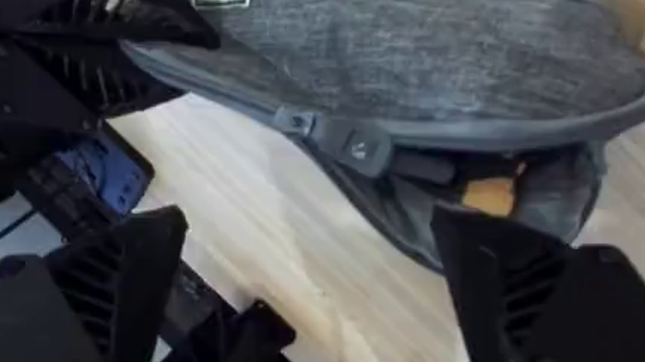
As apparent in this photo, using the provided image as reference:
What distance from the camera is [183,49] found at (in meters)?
0.236

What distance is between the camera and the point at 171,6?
0.236m

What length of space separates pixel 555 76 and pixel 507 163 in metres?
0.053

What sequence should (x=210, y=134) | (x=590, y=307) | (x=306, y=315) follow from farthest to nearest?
1. (x=306, y=315)
2. (x=210, y=134)
3. (x=590, y=307)

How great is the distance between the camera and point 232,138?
362 mm

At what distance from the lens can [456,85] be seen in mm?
182

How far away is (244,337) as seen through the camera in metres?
0.437

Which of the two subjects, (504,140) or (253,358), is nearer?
(504,140)

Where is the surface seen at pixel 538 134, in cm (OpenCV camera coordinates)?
(6.7, -1.5, 17.1)

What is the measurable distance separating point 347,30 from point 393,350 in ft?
0.882

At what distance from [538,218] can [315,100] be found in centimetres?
10.3

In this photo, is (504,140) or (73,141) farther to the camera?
(73,141)

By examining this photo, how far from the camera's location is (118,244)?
0.153m

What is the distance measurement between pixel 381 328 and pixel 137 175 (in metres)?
0.217

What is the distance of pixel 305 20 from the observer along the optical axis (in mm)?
221

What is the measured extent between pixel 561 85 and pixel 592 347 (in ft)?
0.306

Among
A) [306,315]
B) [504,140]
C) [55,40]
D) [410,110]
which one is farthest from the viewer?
[306,315]

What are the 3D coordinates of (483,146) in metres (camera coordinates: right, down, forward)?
(0.052, -0.011, 0.178)

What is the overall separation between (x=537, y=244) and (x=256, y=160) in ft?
0.788

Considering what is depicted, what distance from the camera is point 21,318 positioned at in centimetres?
11.8

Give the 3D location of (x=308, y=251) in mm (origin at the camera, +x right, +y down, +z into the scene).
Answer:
(-10, 50, 387)

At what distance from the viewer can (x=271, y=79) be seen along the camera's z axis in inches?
8.88

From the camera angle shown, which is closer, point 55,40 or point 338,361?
point 55,40
